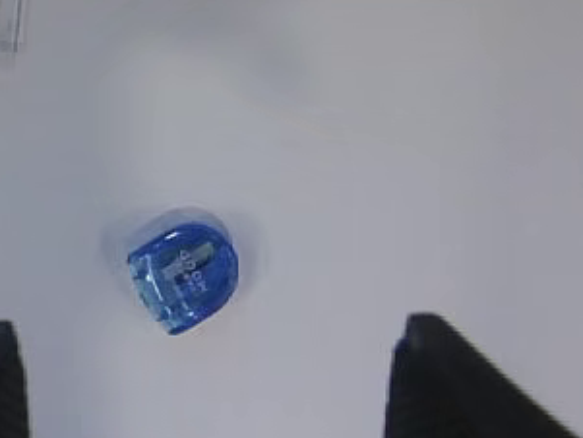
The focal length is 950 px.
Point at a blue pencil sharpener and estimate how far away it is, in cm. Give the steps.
Pixel: (183, 270)
Edges: (142, 301), (233, 246)
Size in pixels = √((233 − 142)² + (301 − 246)²) = 106 px
Real size ≈ 4.1 cm
Distance from the camera = focal length × real size ÷ size in pixels = 950 × 4.1 ÷ 106 = 36.7 cm
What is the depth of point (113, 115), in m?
0.383
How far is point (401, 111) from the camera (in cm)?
38.4
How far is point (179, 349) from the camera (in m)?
0.377
